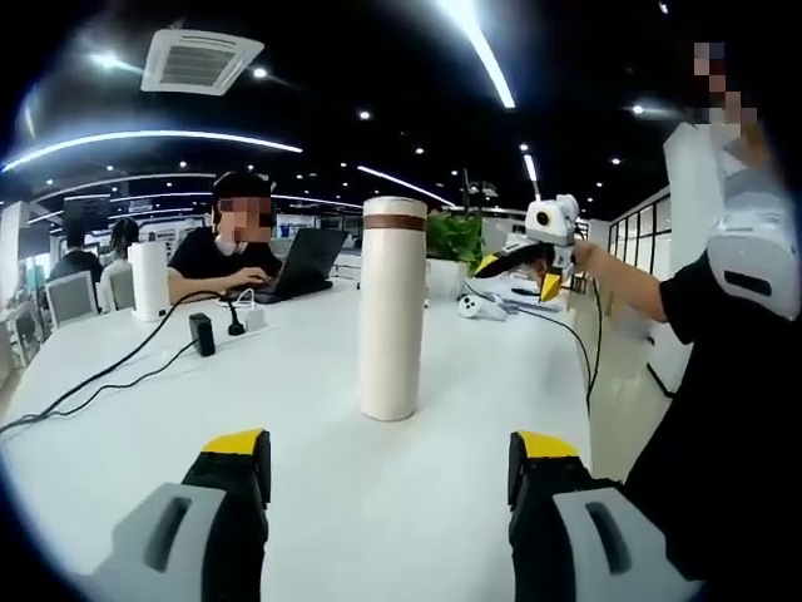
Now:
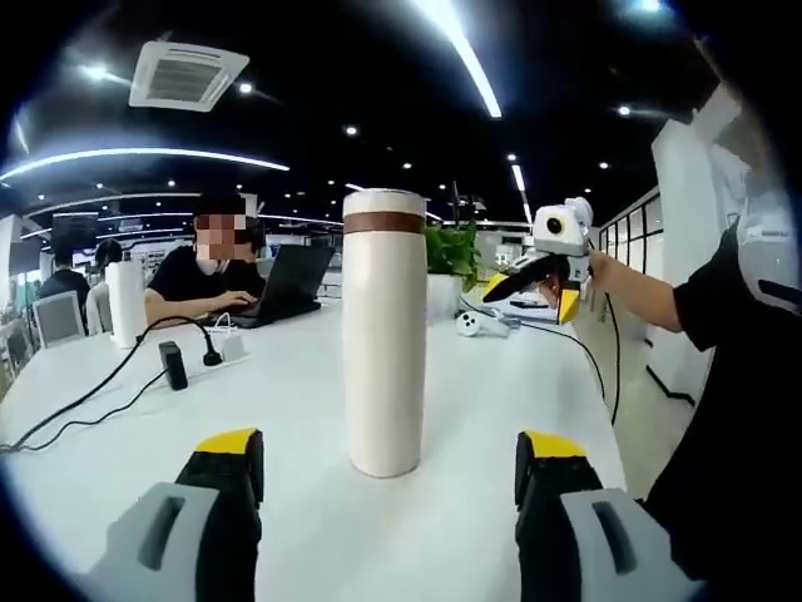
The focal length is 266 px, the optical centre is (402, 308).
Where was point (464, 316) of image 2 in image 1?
[465, 299]
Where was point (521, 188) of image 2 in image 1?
[533, 178]
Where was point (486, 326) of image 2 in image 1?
[485, 310]
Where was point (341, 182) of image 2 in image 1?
[353, 165]
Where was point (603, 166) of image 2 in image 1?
[615, 162]
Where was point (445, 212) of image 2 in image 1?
[456, 198]
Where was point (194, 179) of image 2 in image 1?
[206, 161]
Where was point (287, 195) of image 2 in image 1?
[299, 176]
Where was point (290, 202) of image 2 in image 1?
[302, 183]
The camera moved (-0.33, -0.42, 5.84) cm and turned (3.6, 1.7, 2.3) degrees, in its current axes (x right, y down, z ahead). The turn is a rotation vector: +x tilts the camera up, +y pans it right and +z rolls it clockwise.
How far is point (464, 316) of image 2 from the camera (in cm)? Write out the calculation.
In image 1: (465, 299)
Lens distortion: small
With the camera's turn undone = (465, 299) rotated by (-3.6, -1.7, -2.3) degrees = (457, 313)
Parallax in x = 457 - 464 = -7 px, too small to triangulate
Depth by eye ≈ 61.4 cm
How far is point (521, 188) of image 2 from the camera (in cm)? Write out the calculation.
In image 1: (533, 178)
Lens distortion: too large to triangulate
Depth by eye ≈ 420.7 cm
